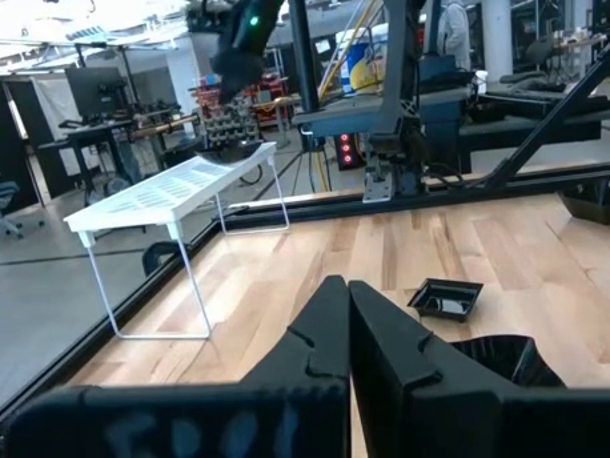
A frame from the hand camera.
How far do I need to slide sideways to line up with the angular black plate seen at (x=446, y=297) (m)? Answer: 0.121 m to the right, approximately.
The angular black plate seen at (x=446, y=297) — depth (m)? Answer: The depth is 0.427 m.
